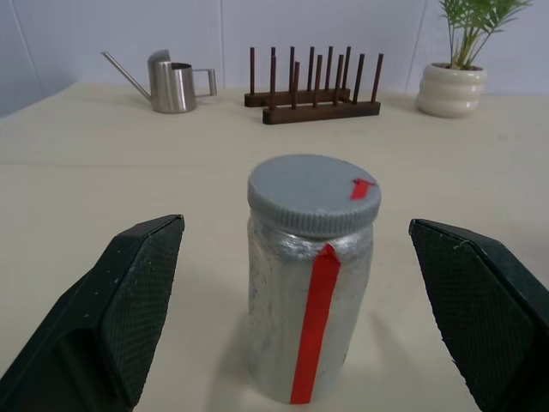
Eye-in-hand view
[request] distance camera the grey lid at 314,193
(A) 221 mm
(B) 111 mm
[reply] B
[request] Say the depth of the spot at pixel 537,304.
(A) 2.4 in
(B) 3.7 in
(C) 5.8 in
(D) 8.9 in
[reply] A
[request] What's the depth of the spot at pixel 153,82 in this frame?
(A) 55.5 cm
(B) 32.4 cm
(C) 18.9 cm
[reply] A
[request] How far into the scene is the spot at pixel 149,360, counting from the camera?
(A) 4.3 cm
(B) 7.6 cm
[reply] B
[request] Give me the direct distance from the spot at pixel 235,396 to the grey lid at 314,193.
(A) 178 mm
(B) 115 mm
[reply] B
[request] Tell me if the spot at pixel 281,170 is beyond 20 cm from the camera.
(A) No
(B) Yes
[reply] A
